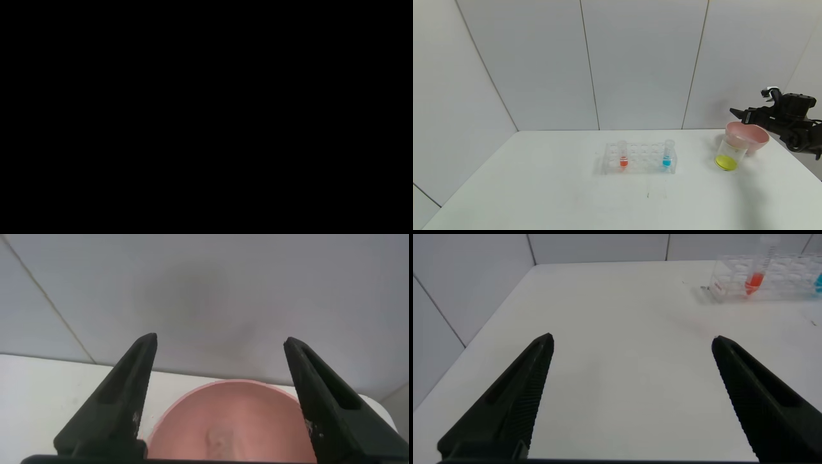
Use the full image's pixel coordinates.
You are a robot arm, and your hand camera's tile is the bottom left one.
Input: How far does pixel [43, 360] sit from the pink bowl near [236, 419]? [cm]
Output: 28.6 cm
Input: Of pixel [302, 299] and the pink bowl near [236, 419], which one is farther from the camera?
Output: The pink bowl near [236, 419]
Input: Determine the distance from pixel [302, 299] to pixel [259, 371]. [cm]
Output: 10.9 cm
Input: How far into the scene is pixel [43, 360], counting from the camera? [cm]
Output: 29.8 cm
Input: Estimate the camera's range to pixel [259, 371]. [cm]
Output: 25.6 cm
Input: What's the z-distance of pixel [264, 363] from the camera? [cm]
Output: 24.2 cm
